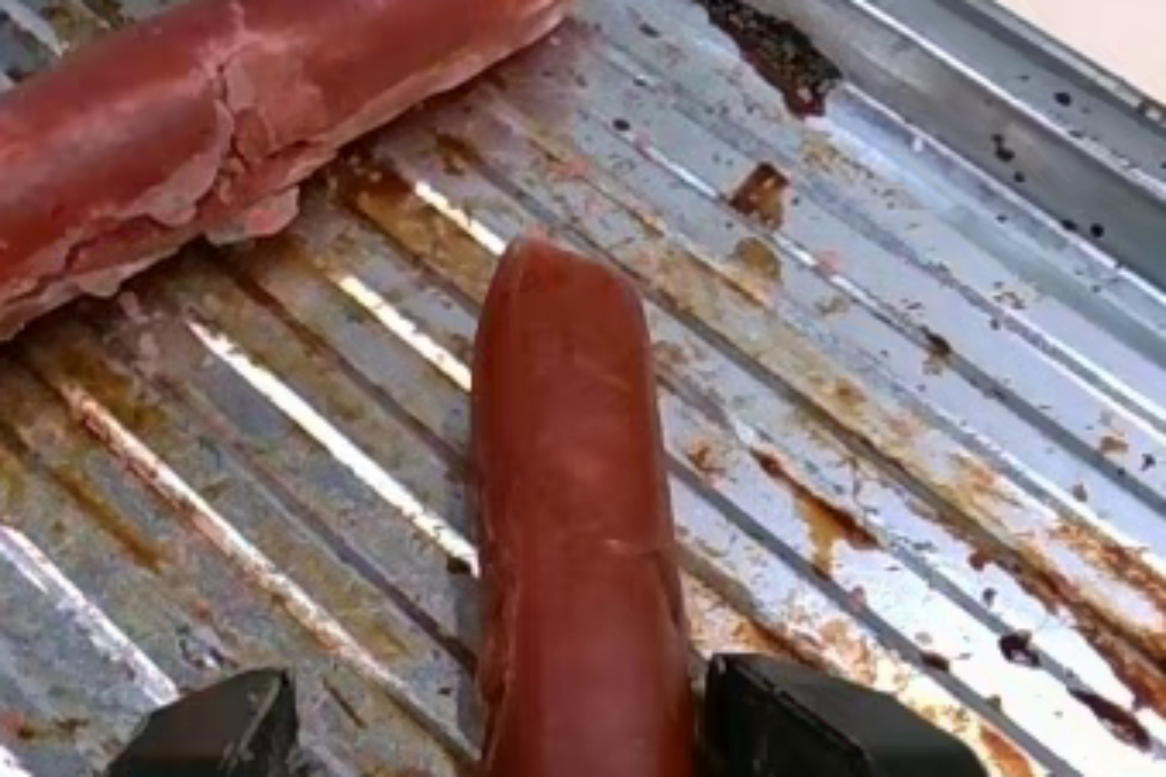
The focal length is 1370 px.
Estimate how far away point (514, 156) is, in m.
0.134
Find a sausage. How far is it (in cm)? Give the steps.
Location: (184, 122)
Opposite edges: (41, 76), (140, 268)
Apparent span = √((140 - 41)² + (268 - 76)²) = 216 px
Real span ≈ 1.7 cm
Depth = focal length × real span / apparent span = 1370 × 1.7 / 216 = 10.8 cm
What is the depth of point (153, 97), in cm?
11.4
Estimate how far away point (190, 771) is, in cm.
8.0
